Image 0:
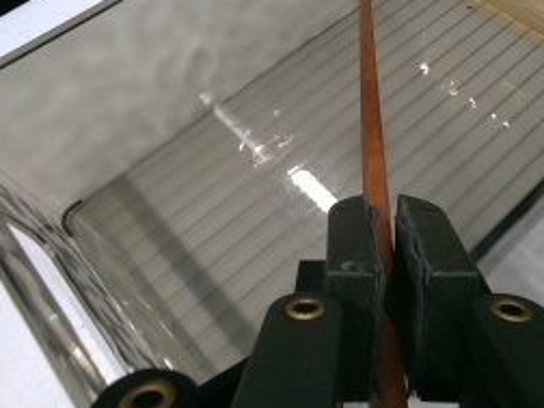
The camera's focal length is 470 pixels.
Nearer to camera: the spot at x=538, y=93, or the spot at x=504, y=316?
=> the spot at x=504, y=316
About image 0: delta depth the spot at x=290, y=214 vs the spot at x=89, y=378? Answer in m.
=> 0.085 m
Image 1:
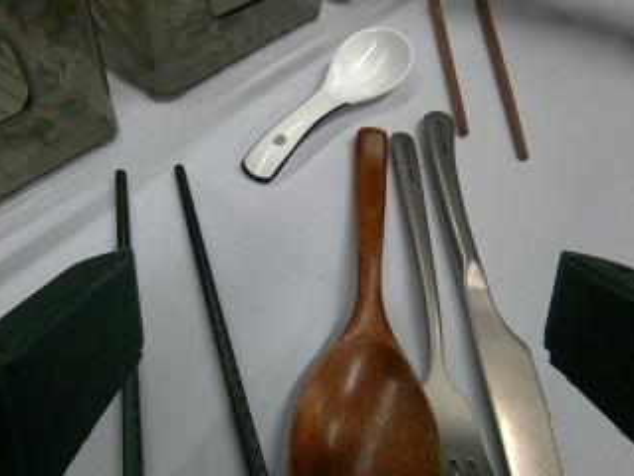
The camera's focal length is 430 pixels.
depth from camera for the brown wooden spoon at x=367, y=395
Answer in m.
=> 0.125 m
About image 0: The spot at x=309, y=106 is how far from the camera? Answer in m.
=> 0.233 m
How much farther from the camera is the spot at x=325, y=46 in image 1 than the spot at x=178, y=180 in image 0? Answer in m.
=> 0.051 m
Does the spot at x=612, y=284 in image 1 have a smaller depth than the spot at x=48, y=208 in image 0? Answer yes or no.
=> yes
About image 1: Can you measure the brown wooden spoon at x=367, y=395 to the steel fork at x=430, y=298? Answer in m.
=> 0.055 m
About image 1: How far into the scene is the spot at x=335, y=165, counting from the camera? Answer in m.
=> 0.209 m
